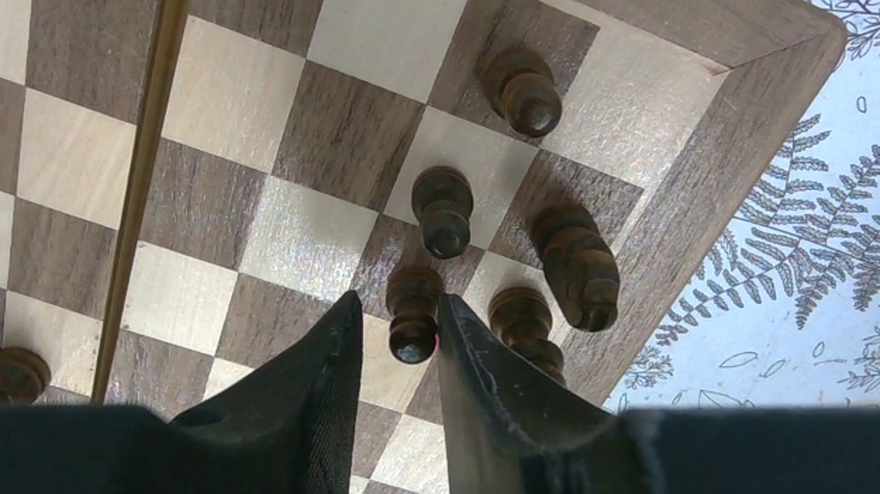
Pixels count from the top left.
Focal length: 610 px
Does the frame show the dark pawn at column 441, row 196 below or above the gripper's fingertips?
above
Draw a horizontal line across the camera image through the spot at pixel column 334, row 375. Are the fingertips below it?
no
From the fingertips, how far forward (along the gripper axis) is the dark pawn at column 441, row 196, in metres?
approximately 0.018 m
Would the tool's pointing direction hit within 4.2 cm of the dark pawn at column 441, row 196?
yes
